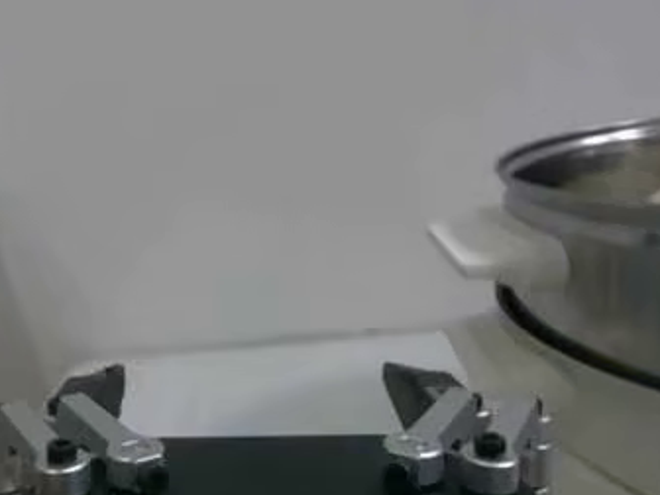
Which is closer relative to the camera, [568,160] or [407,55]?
[568,160]

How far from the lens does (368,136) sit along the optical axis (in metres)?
0.661

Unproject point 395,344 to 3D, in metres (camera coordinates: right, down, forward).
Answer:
(0.063, 0.098, 0.679)

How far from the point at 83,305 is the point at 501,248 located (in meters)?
0.521

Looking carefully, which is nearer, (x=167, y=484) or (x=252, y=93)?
(x=167, y=484)

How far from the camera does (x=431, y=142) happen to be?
0.665m

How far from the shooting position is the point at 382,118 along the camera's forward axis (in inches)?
25.88

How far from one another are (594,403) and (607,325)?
0.039m

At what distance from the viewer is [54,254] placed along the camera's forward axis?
26.55 inches

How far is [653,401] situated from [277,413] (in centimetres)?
34.3

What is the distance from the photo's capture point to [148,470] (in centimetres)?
14.9

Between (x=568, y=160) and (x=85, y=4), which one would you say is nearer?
(x=568, y=160)

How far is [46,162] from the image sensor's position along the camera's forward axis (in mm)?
651

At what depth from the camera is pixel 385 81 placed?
648 millimetres

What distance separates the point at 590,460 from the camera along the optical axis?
323 mm

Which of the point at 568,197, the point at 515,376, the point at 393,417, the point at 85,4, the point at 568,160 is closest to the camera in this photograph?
the point at 568,197

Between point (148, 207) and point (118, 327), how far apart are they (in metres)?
0.141

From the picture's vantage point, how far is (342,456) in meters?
0.170

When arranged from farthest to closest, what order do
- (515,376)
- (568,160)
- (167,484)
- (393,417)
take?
(393,417) > (568,160) > (515,376) > (167,484)

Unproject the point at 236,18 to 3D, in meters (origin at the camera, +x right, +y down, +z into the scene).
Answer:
(-0.093, -0.227, 0.627)

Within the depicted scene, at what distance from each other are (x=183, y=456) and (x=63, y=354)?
1.967 feet

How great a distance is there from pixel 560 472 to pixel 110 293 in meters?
0.497

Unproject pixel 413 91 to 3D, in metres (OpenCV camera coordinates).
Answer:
(0.079, -0.154, 0.652)
